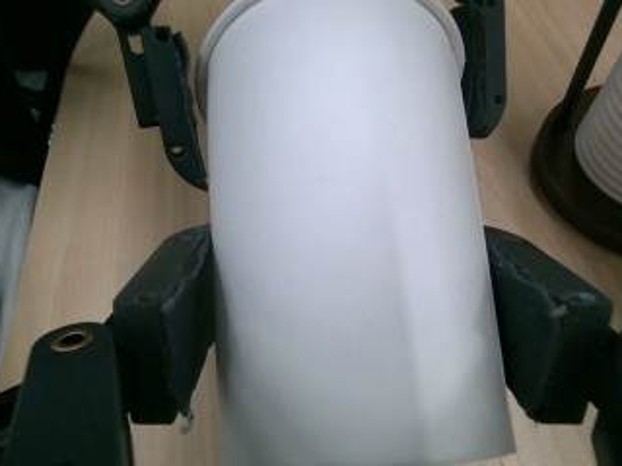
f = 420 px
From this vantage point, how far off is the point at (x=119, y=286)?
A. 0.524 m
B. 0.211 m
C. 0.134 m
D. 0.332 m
B

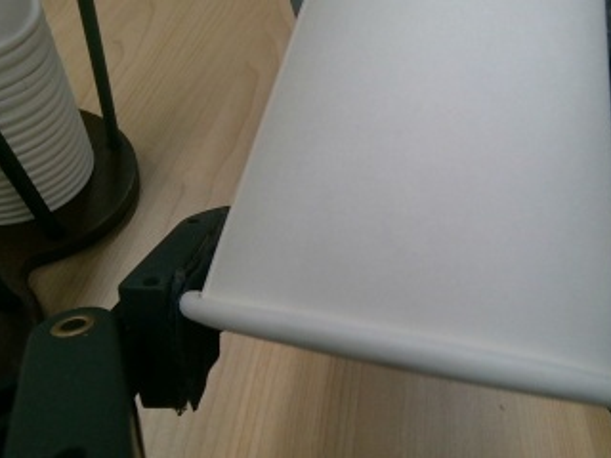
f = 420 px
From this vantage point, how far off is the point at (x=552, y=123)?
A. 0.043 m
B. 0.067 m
B

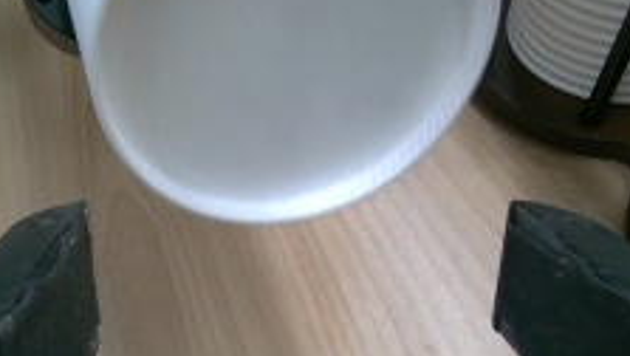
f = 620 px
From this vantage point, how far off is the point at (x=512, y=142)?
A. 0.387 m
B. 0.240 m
B

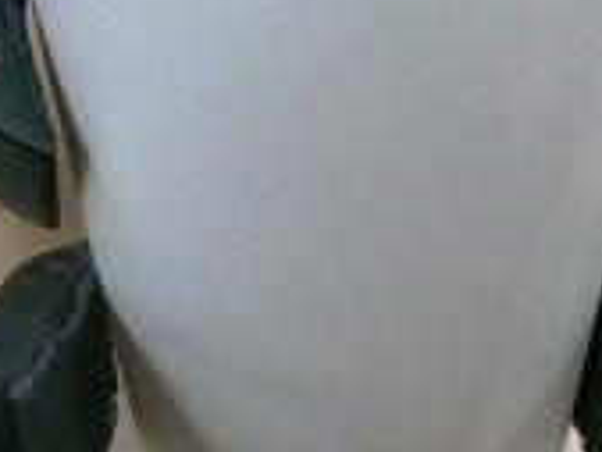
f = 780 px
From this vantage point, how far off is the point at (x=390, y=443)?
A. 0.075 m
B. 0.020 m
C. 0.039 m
A

